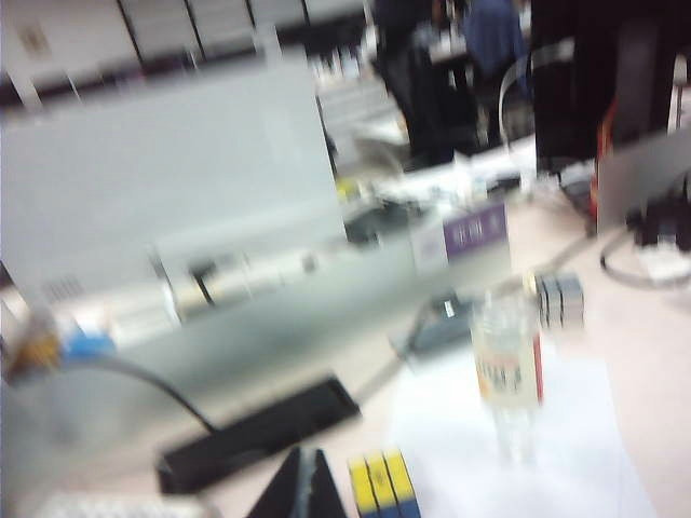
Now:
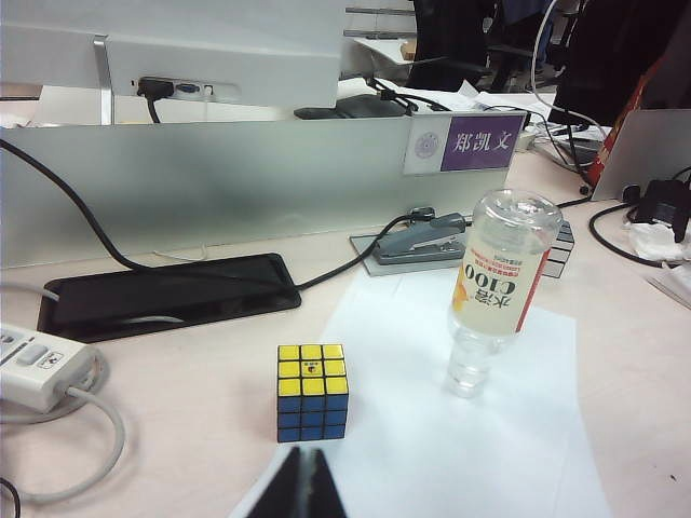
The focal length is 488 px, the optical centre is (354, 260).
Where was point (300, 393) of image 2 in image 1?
[375, 502]
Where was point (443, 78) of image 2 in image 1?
[438, 149]
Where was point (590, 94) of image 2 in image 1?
[565, 141]
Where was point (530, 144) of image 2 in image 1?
[529, 199]
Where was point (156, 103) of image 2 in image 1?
[204, 278]
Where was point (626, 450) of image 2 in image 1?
[673, 477]
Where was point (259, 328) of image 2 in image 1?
[332, 447]
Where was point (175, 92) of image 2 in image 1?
[217, 267]
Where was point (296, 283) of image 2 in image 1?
[352, 395]
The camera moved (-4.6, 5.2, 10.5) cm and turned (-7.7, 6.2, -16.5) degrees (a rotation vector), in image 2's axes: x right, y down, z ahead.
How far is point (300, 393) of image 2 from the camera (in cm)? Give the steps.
Match in image 1: (375, 502)
Lens distortion: small
With the camera's turn undone = (375, 502) rotated by (7.7, -6.2, 16.5) degrees = (266, 416)
Parallax in x = 266 - 300 = -34 px
Pixels from centre = 266 - 354 = -88 px
Depth = (focal length * move right - pixels from centre * move ahead) / parallax = (488 * (-4.6) - (-88) * 10.5) / (-34) = (-2244.8 - (-924)) / (-34) = -1320.8 / (-34) = 38.8 cm
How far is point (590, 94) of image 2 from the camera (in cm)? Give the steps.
Match in image 1: (565, 141)
Lens distortion: small
With the camera's turn undone = (565, 141) rotated by (7.7, -6.2, 16.5) degrees = (545, 135)
Parallax in x = 545 - 590 = -45 px
Pixels from centre = 545 - 354 = 191 px
Depth = (focal length * move right - pixels from centre * move ahead) / parallax = (488 * (-4.6) - 191 * 10.5) / (-45) = (-2244.8 - 2005.5) / (-45) = -4250.3 / (-45) = 94.5 cm
